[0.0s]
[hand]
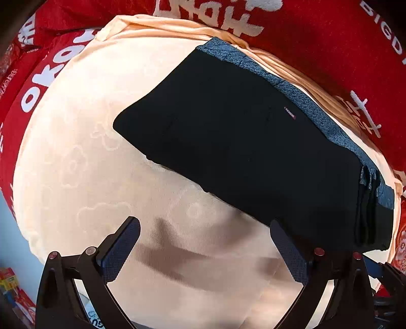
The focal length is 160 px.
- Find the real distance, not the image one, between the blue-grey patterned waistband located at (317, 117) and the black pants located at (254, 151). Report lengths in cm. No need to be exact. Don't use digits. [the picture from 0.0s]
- seventeen centimetres
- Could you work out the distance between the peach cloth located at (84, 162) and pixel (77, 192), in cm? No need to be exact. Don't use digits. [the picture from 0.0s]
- four centimetres
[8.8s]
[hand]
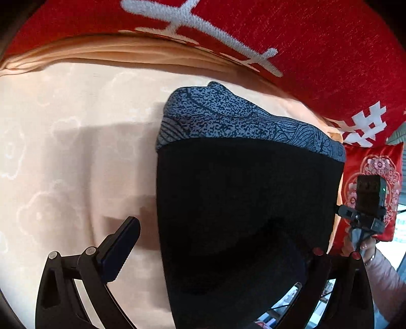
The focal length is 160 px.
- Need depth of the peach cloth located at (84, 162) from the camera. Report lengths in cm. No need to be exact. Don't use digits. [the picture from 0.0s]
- eighteen centimetres
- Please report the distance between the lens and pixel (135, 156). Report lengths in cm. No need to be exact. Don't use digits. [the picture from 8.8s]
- thirteen centimetres
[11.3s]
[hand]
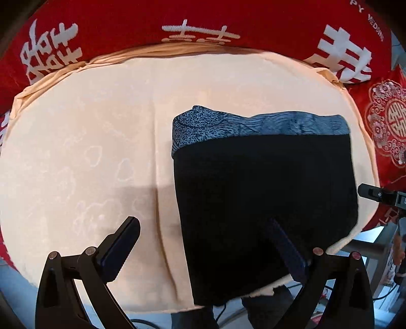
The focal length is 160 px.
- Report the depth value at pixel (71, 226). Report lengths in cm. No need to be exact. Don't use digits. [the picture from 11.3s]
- eighteen centimetres
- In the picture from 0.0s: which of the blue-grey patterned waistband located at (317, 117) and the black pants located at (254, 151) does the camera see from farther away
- the blue-grey patterned waistband
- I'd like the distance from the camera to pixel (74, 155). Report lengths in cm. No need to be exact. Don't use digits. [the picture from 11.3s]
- twenty centimetres
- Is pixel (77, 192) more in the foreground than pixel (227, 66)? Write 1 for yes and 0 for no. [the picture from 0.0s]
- 1
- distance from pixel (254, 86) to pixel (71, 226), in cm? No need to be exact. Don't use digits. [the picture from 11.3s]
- forty-two centimetres
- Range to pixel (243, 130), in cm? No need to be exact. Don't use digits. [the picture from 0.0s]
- twenty centimetres
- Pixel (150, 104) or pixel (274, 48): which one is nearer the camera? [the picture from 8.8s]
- pixel (274, 48)
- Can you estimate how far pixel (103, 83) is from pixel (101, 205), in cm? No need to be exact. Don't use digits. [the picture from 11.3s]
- twenty-four centimetres
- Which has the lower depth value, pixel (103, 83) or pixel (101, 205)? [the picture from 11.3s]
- pixel (101, 205)
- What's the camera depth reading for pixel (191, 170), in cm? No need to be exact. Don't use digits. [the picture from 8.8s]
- eleven centimetres
